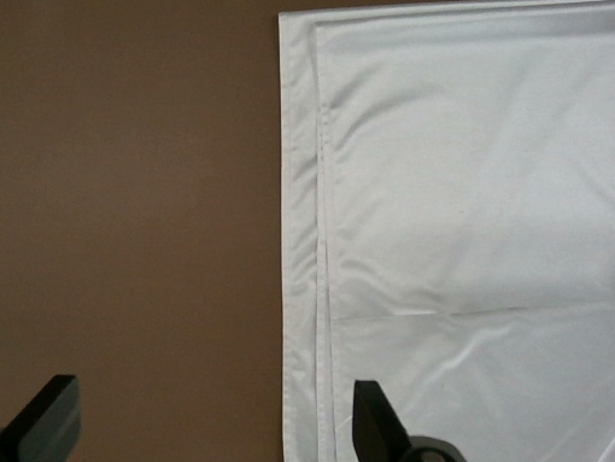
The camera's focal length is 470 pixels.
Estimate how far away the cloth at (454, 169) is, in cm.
56.4
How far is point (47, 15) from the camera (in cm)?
57.9
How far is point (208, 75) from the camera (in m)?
0.569
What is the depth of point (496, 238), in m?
0.553
